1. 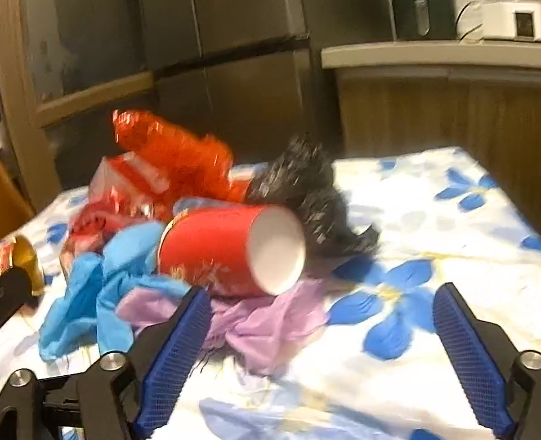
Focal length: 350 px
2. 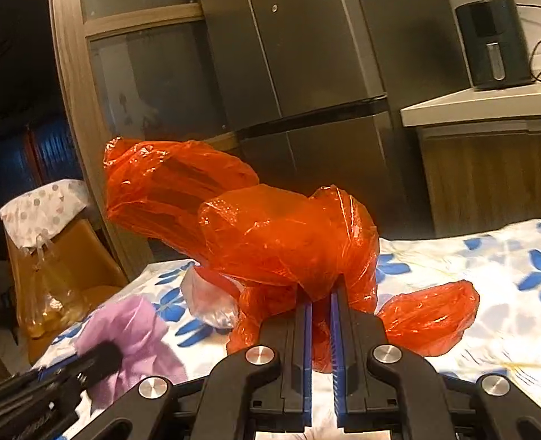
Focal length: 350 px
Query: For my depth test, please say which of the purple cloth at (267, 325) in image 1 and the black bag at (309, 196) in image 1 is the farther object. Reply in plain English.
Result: Seen from the camera, of the purple cloth at (267, 325) in image 1 and the black bag at (309, 196) in image 1 the further one is the black bag.
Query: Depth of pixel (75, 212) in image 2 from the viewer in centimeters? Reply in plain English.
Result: The scene depth at pixel (75, 212) in image 2 is 125.4cm.
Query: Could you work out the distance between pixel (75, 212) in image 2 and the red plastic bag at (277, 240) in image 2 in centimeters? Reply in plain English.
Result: Measured in 3D, the distance from pixel (75, 212) in image 2 to the red plastic bag at (277, 240) in image 2 is 140.4cm.
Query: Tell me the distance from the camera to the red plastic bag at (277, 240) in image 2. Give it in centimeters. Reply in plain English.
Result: Judging by eye, the red plastic bag at (277, 240) in image 2 is 9.9cm from the camera.
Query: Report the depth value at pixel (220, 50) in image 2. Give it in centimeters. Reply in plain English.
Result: Pixel (220, 50) in image 2 sits 123.8cm from the camera.
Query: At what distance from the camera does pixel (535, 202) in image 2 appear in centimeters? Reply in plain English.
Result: The camera is separated from pixel (535, 202) in image 2 by 66.4cm.
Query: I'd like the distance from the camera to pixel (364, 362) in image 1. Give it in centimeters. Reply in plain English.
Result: Pixel (364, 362) in image 1 is at a depth of 17.8cm.
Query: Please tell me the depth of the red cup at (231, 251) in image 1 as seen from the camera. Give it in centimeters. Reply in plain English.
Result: From where the picture was taken, the red cup at (231, 251) in image 1 is about 19.1cm away.
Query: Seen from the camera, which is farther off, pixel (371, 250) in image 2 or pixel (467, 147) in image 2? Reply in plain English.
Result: Between pixel (371, 250) in image 2 and pixel (467, 147) in image 2, the object deeper in the scene is pixel (467, 147) in image 2.
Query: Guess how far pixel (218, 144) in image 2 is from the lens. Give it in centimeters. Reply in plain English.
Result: In camera coordinates, pixel (218, 144) in image 2 has a depth of 140.6cm.
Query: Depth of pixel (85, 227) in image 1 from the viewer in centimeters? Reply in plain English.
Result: Judging by eye, pixel (85, 227) in image 1 is 25.3cm from the camera.
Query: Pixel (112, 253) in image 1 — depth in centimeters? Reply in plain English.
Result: The camera sees pixel (112, 253) in image 1 at a depth of 22.0cm.
